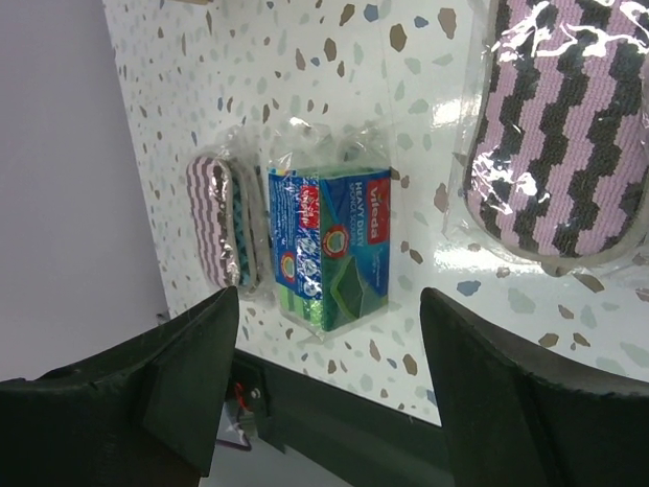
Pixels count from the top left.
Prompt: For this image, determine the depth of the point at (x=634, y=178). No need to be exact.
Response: About 16cm.

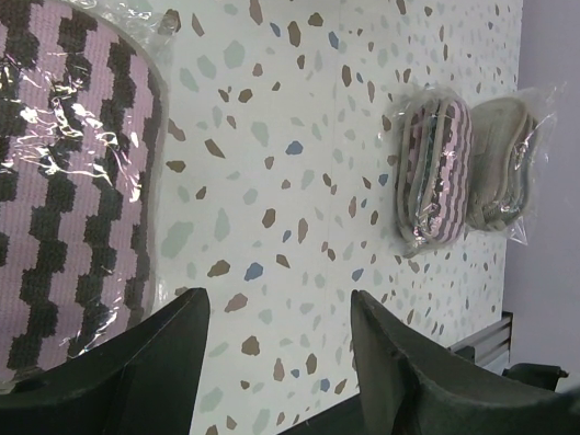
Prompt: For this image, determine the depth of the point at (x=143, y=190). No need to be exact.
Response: About 20cm.

